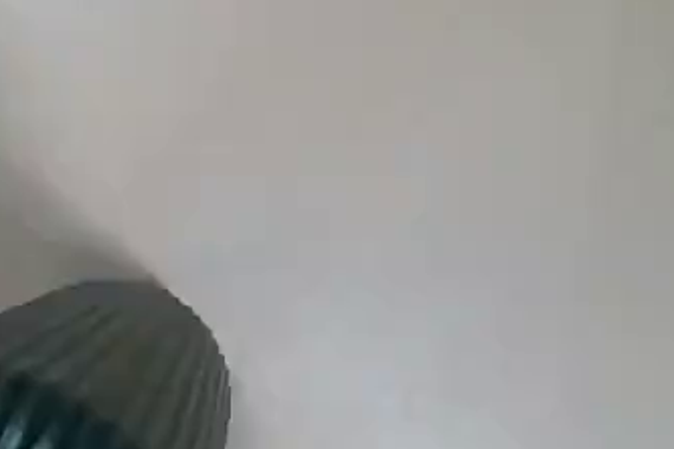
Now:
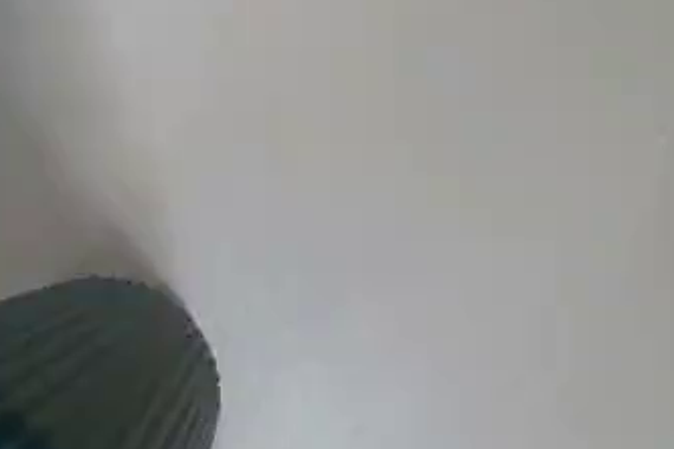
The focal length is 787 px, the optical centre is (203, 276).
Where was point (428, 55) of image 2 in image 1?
[365, 18]
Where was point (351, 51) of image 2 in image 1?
[294, 34]
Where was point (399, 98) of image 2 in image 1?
[350, 63]
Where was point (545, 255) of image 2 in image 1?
[525, 169]
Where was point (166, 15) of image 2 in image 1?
[119, 48]
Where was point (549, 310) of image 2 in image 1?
[543, 218]
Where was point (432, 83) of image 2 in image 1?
[376, 42]
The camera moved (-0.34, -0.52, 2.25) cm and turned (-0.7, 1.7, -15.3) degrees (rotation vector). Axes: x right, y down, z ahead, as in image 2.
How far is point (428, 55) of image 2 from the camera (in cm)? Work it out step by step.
In image 1: (365, 18)
Lens distortion: small
Without the rotation = (365, 18) rotated by (0.7, -1.7, 15.3) degrees = (405, 58)
Parallax in x = 405 - 428 = -23 px
Pixels from centre = 405 - 203 = 202 px
Depth = (focal length · move right - pixels from centre · move ahead) / parallax = (787 · (-0.34) - 202 · 2.25) / (-23) = (-267.58 - 454.5) / (-23) = -722.08 / (-23) = 31.4 cm
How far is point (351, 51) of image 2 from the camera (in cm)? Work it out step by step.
In image 1: (294, 34)
Lens distortion: small
Without the rotation = (294, 34) rotated by (0.7, -1.7, 15.3) degrees = (333, 54)
Parallax in x = 333 - 351 = -18 px
Pixels from centre = 333 - 203 = 130 px
Depth = (focal length · move right - pixels from centre · move ahead) / parallax = (787 · (-0.34) - 130 · 2.25) / (-18) = (-267.58 - 292.5) / (-18) = -560.08 / (-18) = 31.1 cm
